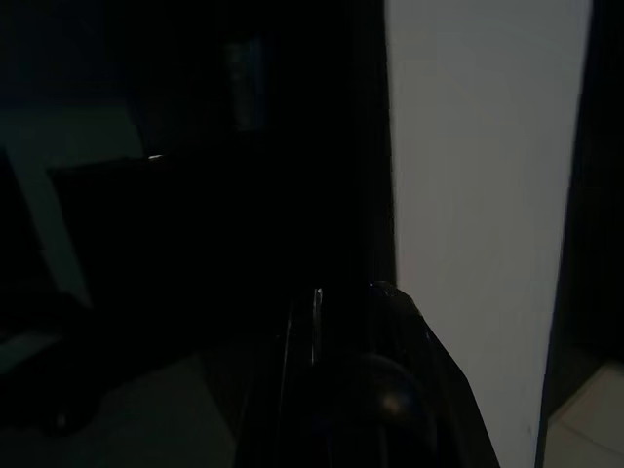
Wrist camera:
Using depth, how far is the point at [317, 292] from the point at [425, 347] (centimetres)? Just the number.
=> 2.7
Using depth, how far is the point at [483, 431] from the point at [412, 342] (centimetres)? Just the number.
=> 1.8
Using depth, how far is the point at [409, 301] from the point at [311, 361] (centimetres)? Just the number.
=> 2.7
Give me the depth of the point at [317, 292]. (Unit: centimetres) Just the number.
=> 9.0
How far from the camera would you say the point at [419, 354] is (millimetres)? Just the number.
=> 73
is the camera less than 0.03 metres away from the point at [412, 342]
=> Nope
